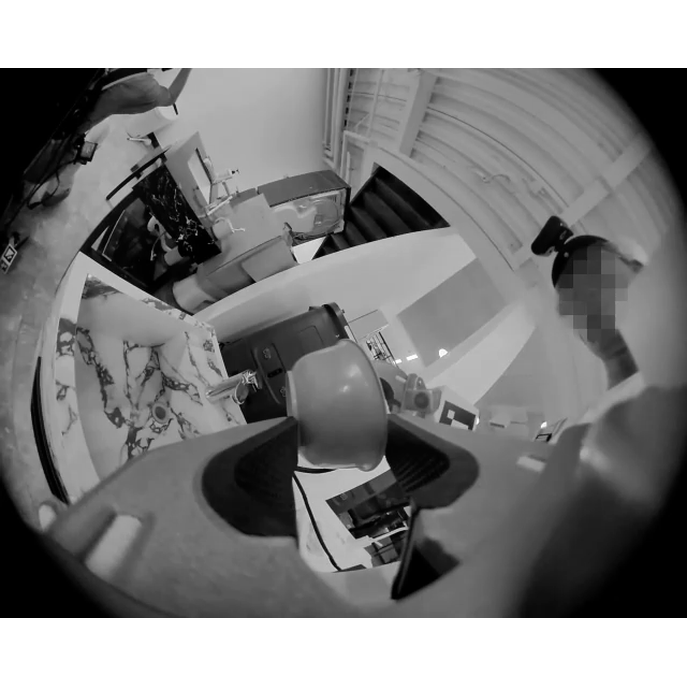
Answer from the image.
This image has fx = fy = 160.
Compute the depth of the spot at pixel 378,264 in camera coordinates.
1.14 metres.
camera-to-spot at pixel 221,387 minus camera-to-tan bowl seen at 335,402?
0.29 metres.
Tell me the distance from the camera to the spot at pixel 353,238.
2.16 metres.
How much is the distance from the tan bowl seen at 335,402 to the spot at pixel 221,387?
0.45 metres.
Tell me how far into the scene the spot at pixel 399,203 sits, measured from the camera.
1.63 metres.
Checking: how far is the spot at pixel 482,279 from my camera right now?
2.29 metres.
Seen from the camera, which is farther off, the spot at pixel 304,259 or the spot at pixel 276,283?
The spot at pixel 304,259.
